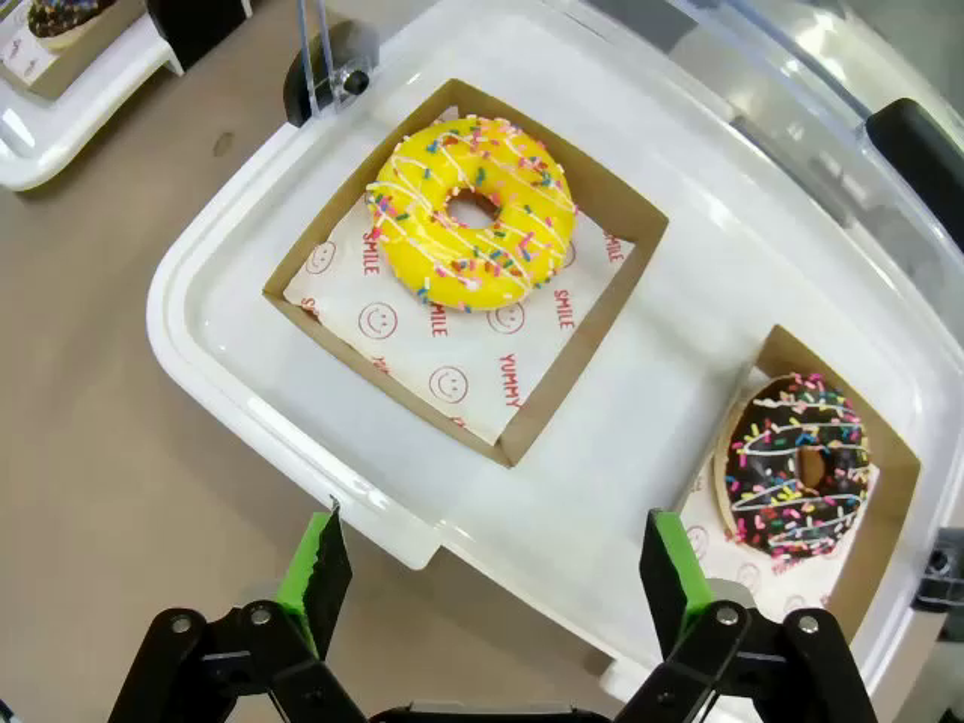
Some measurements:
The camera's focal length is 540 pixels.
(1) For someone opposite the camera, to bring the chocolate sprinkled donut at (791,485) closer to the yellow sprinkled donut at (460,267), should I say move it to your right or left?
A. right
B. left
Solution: A. right
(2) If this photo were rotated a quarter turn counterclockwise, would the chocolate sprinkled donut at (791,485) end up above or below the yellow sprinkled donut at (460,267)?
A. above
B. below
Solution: A. above
